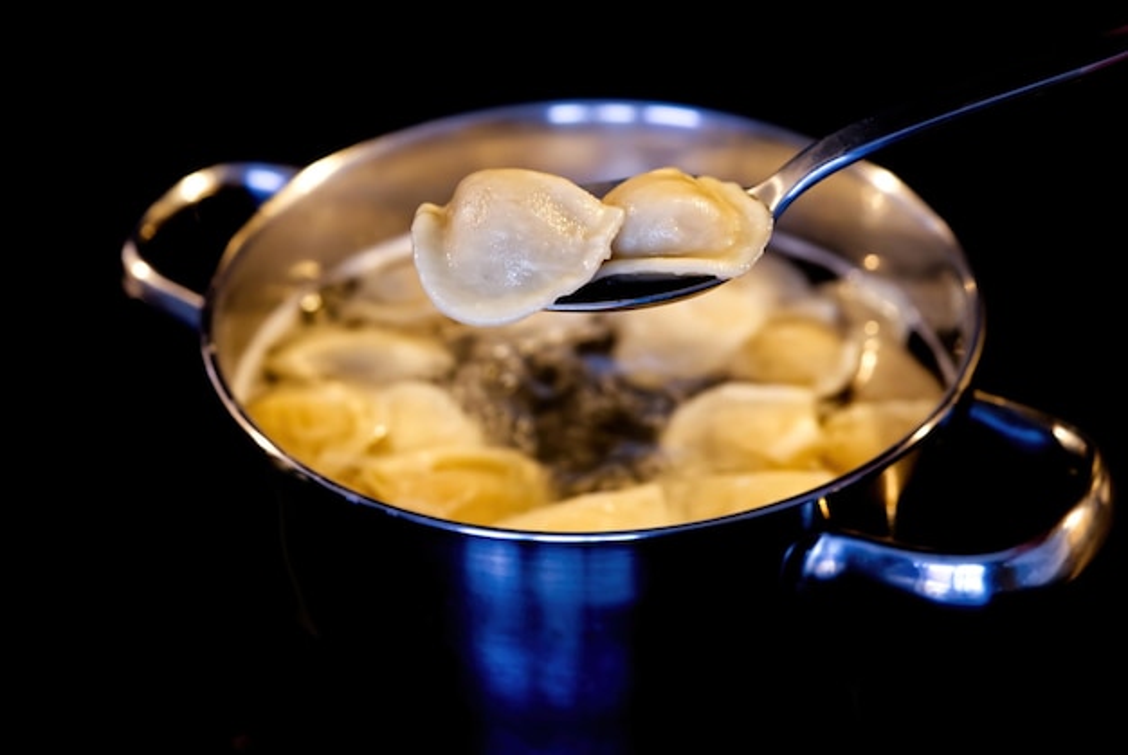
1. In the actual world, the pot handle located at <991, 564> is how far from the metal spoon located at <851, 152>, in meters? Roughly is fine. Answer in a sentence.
The metal spoon located at <851, 152> lies at a distance from the pot handle located at <991, 564> of about 0.12 meters.
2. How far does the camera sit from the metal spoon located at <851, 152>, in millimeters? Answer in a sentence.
In this image, the depth of the metal spoon located at <851, 152> is roughly 462 millimeters.
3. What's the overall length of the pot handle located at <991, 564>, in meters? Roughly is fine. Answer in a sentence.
Taking its longest dimension, the pot handle located at <991, 564> measures about 0.07 meters.
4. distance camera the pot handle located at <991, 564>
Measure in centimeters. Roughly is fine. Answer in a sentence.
The camera sees the pot handle located at <991, 564> at a depth of 40 centimeters.
